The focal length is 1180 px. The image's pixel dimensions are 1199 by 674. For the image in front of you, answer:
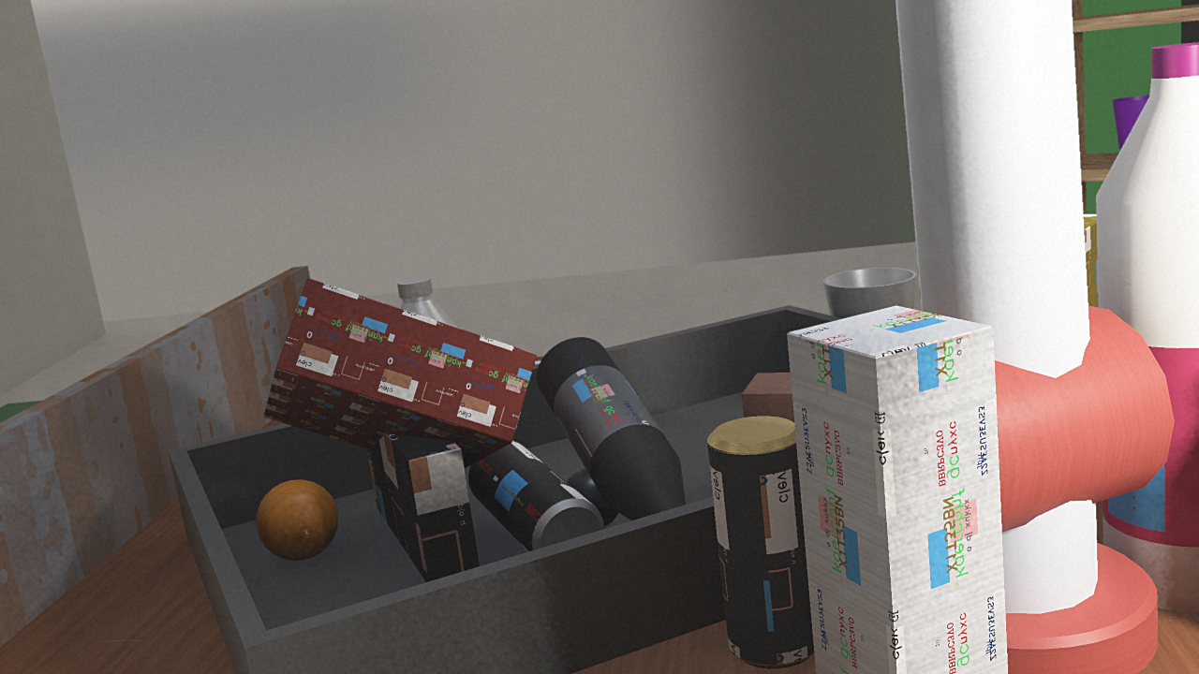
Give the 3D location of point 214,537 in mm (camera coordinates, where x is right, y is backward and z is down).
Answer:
(-246, -755, 128)

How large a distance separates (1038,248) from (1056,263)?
0.01 metres

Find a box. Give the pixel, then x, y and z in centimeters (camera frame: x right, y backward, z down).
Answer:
(425, 502), at (-11.7, -79.9, 11.2)

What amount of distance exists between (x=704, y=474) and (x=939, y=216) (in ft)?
1.36

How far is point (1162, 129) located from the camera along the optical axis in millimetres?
628

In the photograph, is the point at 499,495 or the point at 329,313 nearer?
the point at 329,313

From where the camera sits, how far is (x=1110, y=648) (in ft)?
1.95

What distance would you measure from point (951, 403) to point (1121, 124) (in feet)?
5.02

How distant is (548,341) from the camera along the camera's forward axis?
424.3cm

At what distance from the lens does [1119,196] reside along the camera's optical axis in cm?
63.9

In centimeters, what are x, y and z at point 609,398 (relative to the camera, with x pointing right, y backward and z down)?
(0.7, -84.9, 4.4)

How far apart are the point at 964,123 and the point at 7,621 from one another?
706 mm

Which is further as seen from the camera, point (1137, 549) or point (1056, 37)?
point (1137, 549)

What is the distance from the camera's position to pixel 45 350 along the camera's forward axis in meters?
4.84

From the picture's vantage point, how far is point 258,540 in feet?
3.08

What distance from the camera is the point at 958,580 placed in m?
0.54

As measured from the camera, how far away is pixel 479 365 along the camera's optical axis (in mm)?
772

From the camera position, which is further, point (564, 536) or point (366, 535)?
point (366, 535)
